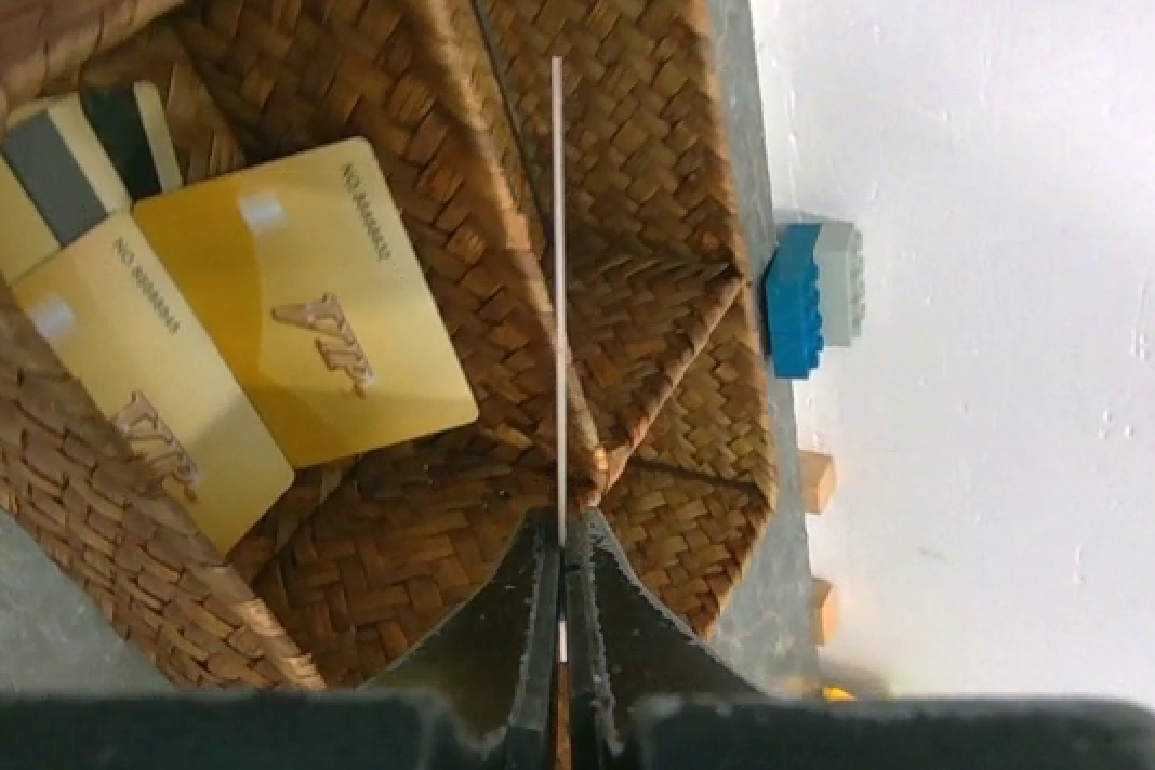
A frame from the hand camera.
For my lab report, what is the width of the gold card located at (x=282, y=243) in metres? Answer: 0.052
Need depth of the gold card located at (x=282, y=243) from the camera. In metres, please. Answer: 0.209
